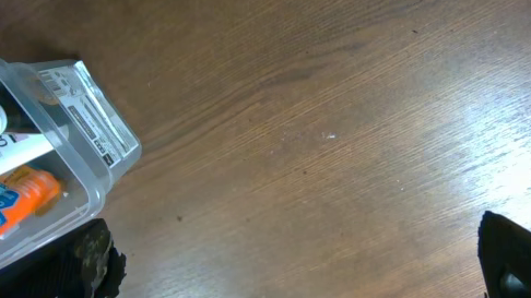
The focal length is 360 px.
Input: Please report the left/right offset of the container seen at 98,150 from the gripper. Give it in metres. Roughly is fine.
Output: 0.14 m to the left
Input: How far in front of the tool tip does the container seen at 98,150 sit along the tool axis, ignoring sideways offset, in metres? Roughly is fine.
Output: 0.17 m
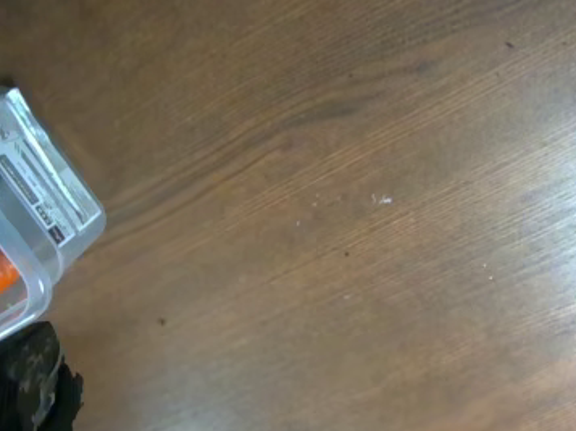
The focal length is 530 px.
Input: Please report the left/right offset of the container seen at 44,217 from the gripper. Give it in metres. Roughly is fine.
Output: 0.14 m to the left
Input: How far in front of the tool tip does the container seen at 44,217 sit along the tool axis, ignoring sideways offset, in metres? Roughly is fine.
Output: 0.17 m
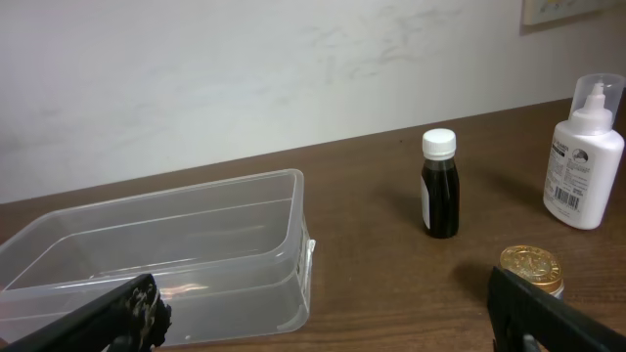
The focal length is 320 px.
Input: Please report the left/right offset of the white bottle seen at 582,154 from the gripper. Give it in metres. Roughly is fine.
Output: 0.24 m to the right
Input: How far in front of the tool tip does the dark bottle seen at 441,184 sit along the tool axis, ignoring sideways offset, in metres? Roughly is fine.
Output: 0.21 m
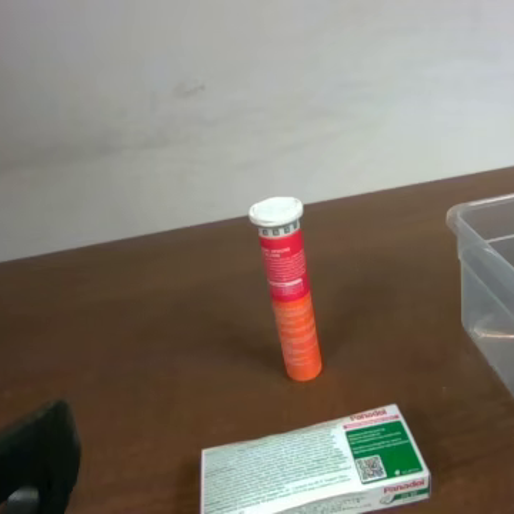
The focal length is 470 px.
Input: Please report the left/right offset of the tube seen at 291,299 from the gripper. Give it in metres. Roughly is fine.
Output: 0.01 m to the left
Input: How far in front of the tool tip does the box seen at 306,491 sit along the tool axis, ignoring sideways offset, in metres? Roughly is fine.
Output: 0.09 m
